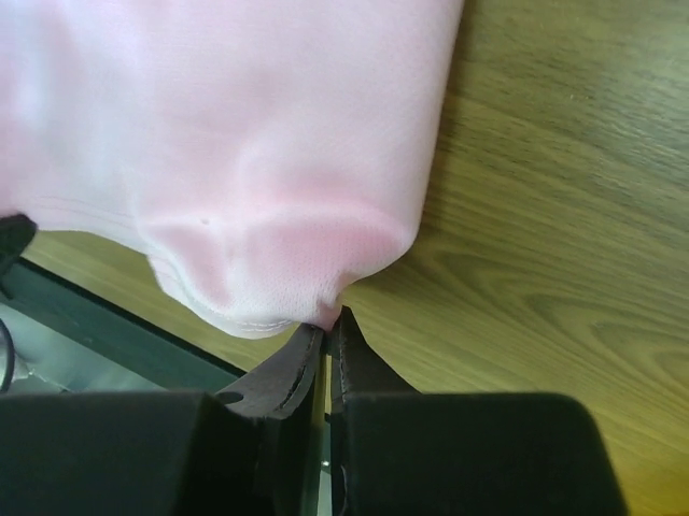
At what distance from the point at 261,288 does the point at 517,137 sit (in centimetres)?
8.5

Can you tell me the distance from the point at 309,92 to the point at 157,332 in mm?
265

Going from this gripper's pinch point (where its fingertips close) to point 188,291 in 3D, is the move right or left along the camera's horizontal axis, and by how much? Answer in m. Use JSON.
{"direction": "left", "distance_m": 0.052}

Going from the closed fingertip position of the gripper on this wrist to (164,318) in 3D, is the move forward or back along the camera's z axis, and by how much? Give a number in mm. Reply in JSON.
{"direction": "forward", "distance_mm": 131}

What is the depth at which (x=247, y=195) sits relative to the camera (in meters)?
0.135

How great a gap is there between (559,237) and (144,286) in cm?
22.7

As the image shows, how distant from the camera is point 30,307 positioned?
1.330ft

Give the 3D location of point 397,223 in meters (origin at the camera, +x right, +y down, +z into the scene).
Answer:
(0.014, -0.011, 0.120)

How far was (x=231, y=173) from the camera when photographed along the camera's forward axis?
13.4cm

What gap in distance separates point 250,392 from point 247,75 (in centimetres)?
7.8

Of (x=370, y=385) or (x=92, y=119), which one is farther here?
(x=92, y=119)

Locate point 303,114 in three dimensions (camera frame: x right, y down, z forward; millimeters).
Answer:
(-11, -38, 110)

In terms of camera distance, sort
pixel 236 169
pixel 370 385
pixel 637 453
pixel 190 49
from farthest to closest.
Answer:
pixel 637 453, pixel 236 169, pixel 190 49, pixel 370 385

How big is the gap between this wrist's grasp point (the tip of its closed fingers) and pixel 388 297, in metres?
0.024

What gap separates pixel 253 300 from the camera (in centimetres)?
13.9

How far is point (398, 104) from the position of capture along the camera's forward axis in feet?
0.318

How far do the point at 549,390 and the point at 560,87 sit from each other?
0.127 meters

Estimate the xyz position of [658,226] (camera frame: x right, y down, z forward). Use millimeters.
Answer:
(72, -8, 97)

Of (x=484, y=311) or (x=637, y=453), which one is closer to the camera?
(x=484, y=311)

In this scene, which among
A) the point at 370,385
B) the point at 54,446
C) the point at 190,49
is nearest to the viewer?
the point at 54,446

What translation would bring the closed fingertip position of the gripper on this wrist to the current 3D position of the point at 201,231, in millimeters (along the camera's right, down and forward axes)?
(-46, -30, 2)

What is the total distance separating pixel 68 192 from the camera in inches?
7.29

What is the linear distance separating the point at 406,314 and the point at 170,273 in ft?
0.307

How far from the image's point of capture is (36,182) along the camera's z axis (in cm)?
18.8

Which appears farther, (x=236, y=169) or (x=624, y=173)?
(x=236, y=169)

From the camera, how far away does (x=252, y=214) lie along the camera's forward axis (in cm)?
13.7

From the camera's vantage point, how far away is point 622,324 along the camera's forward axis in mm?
123
